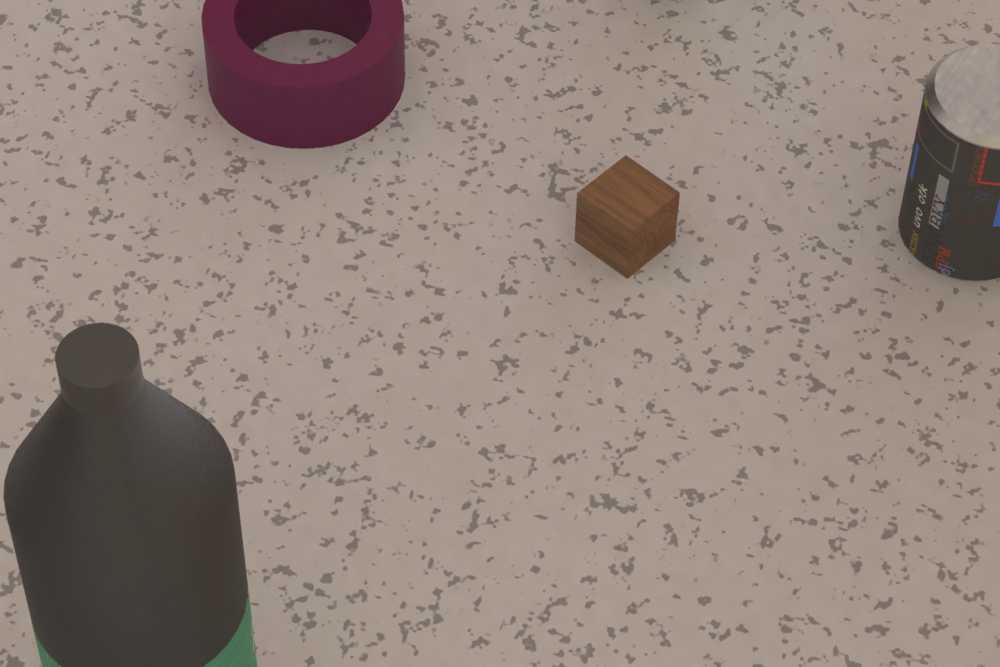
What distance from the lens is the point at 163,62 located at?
1444 millimetres

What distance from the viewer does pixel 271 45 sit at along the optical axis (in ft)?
4.768

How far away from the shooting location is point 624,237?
1.325 m

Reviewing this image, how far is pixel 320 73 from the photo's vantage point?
137.3 cm

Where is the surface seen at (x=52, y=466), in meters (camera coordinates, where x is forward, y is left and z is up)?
(0.936, 0.164, -0.049)

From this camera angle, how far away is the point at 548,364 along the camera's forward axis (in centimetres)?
131.0

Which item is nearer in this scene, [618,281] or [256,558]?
[256,558]

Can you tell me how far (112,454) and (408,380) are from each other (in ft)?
1.272

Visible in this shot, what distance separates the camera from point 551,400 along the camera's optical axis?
1.295 metres

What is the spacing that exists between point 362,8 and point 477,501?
1.057 feet

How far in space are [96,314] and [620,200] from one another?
0.917 ft

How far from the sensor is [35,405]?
1288 mm

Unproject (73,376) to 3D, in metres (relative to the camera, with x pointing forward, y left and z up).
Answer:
(0.906, 0.152, -0.015)

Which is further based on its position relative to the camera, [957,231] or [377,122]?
[377,122]

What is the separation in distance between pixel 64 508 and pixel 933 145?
0.542m

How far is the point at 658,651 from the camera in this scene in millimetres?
1202

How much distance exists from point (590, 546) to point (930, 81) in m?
0.294

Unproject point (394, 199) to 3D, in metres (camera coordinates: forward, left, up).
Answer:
(1.380, 0.057, 0.073)

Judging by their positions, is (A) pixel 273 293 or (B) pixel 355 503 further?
(A) pixel 273 293

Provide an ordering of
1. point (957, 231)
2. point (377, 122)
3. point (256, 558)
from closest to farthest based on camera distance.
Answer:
point (256, 558) < point (957, 231) < point (377, 122)

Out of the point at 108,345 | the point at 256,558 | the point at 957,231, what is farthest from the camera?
the point at 957,231

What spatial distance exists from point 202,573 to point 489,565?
0.285m

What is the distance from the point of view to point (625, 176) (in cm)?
134.2
